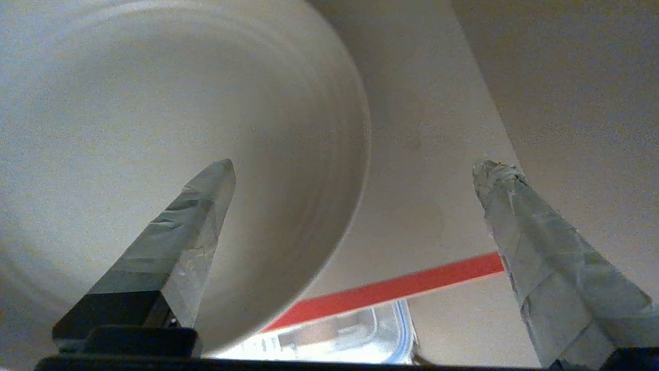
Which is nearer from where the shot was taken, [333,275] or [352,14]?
[333,275]

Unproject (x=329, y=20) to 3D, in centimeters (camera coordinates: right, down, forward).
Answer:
(-0.1, -10.3, 20.6)

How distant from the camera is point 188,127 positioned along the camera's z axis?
177 millimetres

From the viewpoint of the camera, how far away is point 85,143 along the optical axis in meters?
0.169

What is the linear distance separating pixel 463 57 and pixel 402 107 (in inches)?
2.16

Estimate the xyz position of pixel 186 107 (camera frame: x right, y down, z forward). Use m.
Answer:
(-0.079, -0.043, 0.180)

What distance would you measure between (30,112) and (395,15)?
0.212 m

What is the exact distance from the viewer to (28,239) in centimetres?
14.9

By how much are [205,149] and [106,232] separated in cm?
6.1

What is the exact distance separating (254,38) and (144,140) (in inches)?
3.34

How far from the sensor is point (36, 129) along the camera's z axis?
16.7 cm

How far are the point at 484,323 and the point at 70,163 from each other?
28.7 cm

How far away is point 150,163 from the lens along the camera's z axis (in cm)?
16.9

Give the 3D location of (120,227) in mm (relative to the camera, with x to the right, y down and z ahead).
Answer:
(-101, 19, 158)

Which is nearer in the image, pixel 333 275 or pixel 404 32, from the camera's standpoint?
pixel 333 275

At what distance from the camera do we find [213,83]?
0.612ft

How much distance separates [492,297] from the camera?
0.760 feet

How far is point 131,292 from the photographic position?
0.071 meters

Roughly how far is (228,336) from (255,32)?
0.163m

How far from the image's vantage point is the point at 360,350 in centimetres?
32.5
